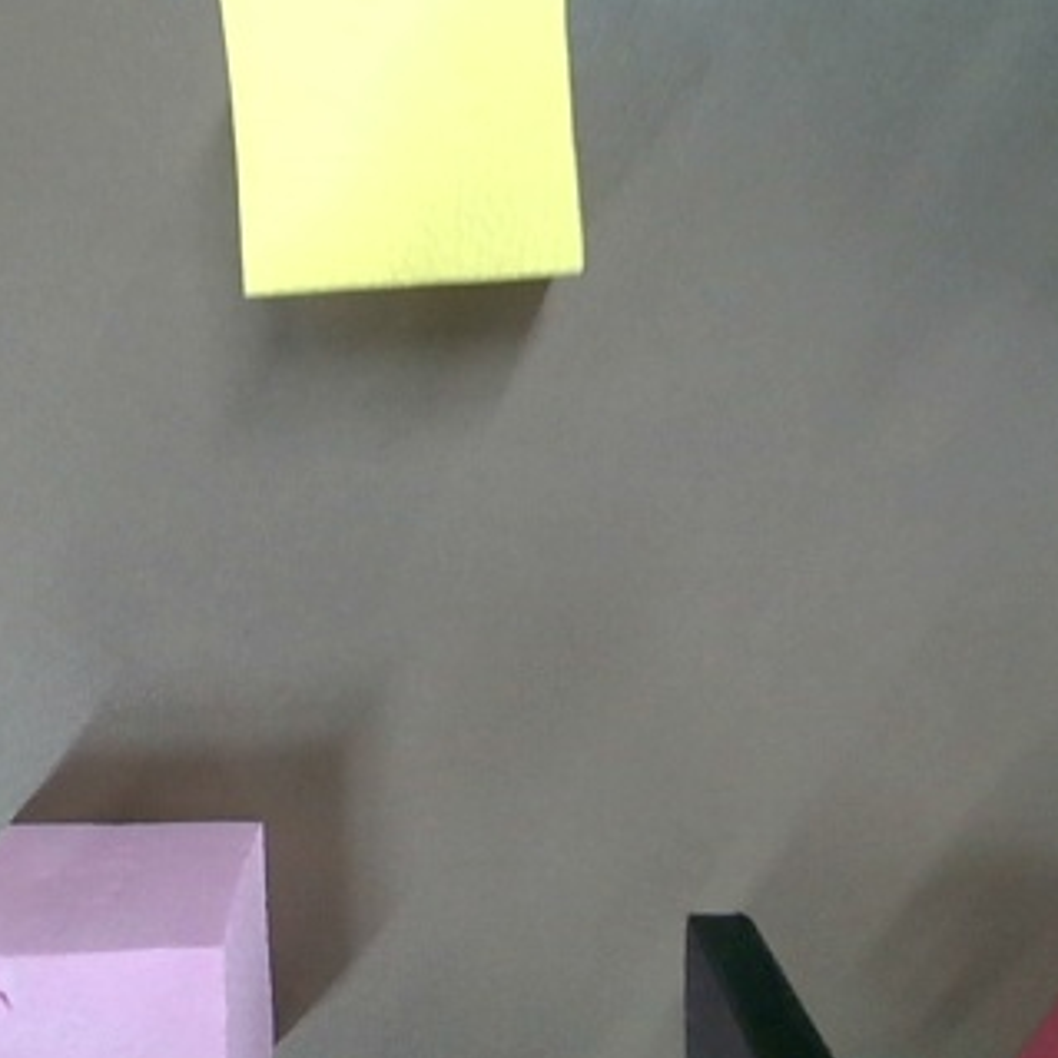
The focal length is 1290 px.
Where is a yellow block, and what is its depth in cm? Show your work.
Location: (396, 48)
Endpoints: (235, 117), (569, 92)
Size in the image = sqrt((569 - 235)^2 + (117 - 92)^2) = 335 px
True size ≈ 5.7 cm
Distance = focal length * true size / size in the image = 1290 * 5.7 / 335 = 21.9 cm
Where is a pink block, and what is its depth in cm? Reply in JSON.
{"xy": [101, 999], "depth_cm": 25.1}
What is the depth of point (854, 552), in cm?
29.0
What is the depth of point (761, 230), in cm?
28.0
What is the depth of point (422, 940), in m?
0.310
